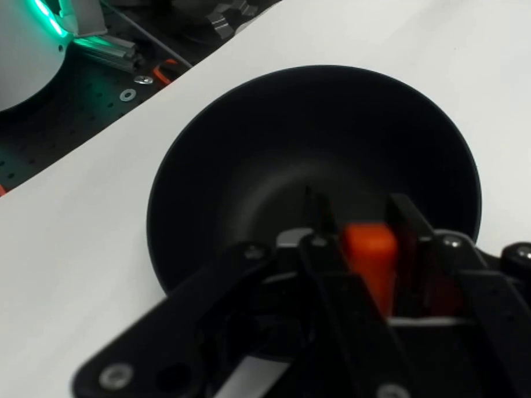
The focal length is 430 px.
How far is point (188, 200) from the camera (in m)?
0.272
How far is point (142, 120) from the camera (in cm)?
35.9
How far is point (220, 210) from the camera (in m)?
0.288
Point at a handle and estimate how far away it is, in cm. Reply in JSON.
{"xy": [371, 249], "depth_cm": 13.9}
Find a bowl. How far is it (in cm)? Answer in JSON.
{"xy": [316, 115], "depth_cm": 28.8}
